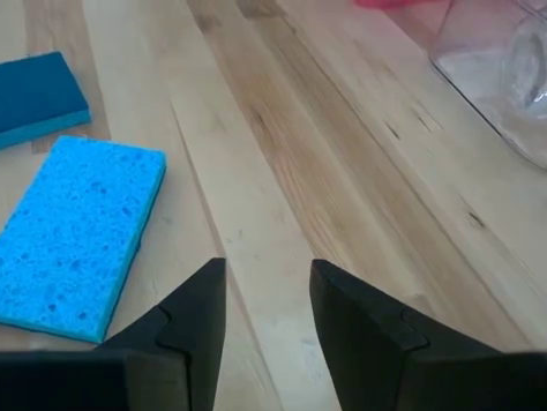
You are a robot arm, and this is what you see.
true width of the loose sponges at <66, 241>: 6.7 cm
